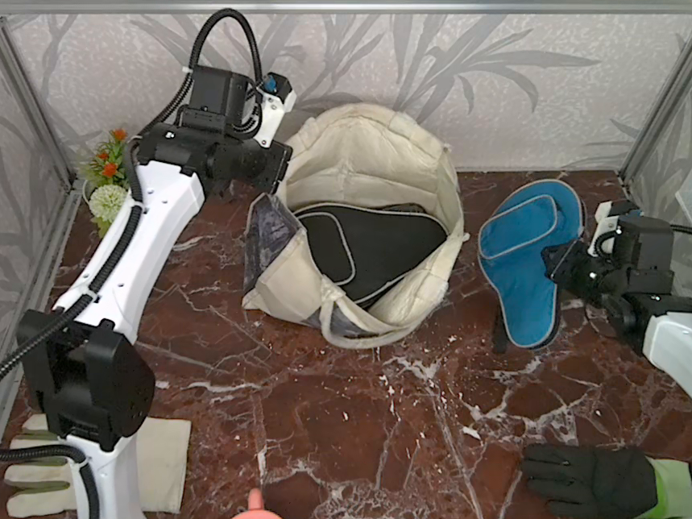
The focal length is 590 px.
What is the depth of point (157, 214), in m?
0.565
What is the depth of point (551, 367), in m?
0.960
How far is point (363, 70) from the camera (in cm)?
109.8
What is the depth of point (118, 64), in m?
1.070
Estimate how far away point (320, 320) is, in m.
0.829
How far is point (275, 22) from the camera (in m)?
1.018
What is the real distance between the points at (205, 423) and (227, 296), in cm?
22.6
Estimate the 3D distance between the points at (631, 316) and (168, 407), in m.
0.662
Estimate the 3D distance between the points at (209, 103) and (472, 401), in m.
0.605
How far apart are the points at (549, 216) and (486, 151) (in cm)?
36.3
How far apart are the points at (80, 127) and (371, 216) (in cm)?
61.9
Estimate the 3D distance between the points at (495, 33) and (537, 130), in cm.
26.1
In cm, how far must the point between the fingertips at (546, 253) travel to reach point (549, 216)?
5.7
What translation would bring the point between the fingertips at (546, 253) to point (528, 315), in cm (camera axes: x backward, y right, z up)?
4.4, -4.3, -8.9
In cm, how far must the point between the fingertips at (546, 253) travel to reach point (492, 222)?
11.7
